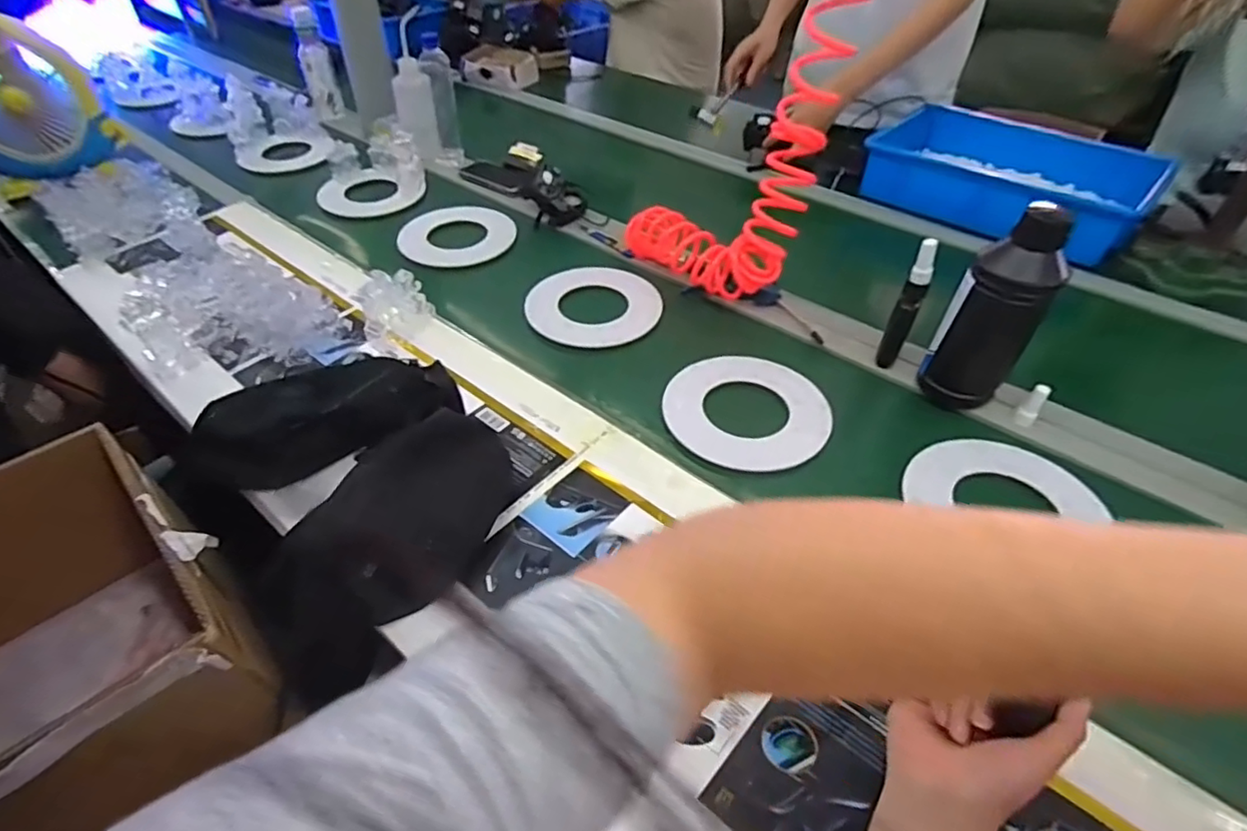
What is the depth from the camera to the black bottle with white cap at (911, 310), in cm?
73.7
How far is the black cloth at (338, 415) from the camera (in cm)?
71.8
